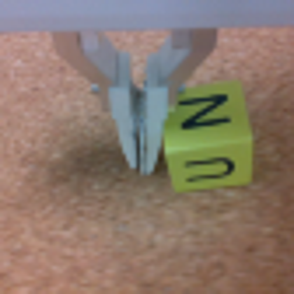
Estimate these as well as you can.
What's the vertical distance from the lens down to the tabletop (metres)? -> ~0.154 meters
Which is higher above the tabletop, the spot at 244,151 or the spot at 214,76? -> the spot at 244,151
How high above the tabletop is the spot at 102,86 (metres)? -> ~0.020 meters
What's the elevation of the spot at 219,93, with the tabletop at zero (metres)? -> ~0.037 meters
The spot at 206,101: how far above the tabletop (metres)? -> ~0.037 meters
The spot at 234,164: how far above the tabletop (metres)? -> ~0.018 meters
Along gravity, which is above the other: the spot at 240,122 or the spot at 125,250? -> the spot at 240,122
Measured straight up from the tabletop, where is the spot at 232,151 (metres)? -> ~0.029 meters
